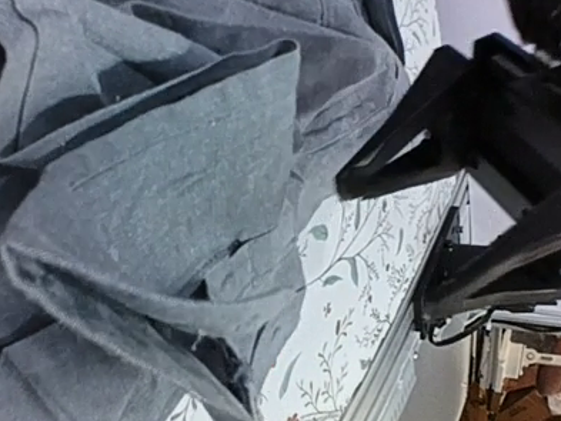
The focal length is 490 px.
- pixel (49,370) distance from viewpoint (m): 0.138
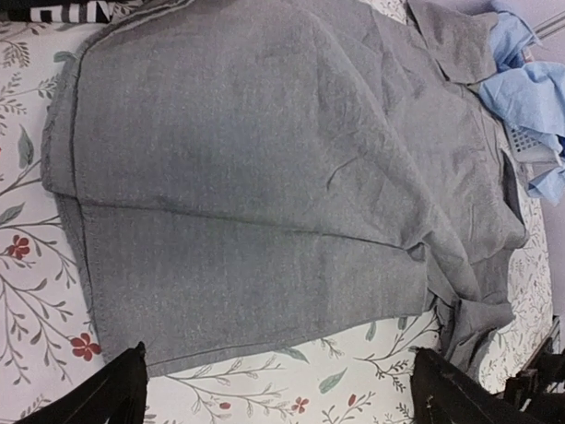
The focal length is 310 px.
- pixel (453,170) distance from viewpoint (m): 0.368
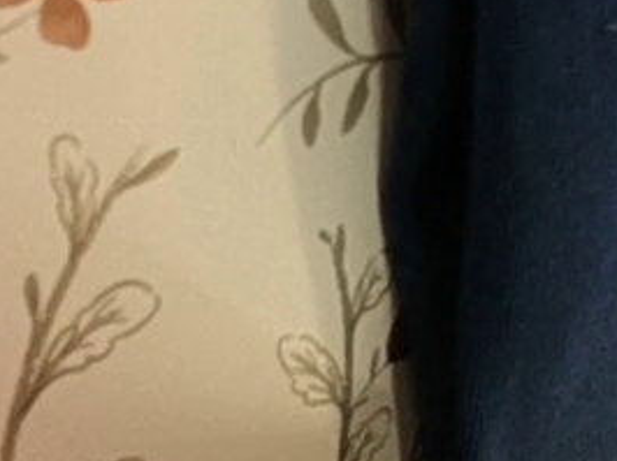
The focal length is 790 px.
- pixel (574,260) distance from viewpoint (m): 0.096
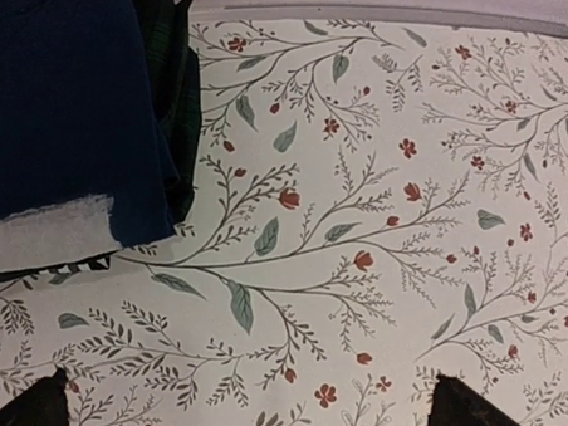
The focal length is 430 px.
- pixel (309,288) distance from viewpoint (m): 0.311
